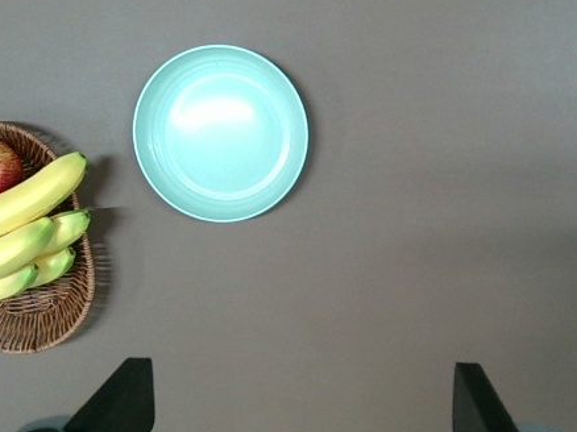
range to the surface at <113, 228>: 639 millimetres
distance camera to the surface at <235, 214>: 598 millimetres
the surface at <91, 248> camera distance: 646 millimetres
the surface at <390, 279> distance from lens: 614 millimetres
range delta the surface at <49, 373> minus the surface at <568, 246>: 100 millimetres
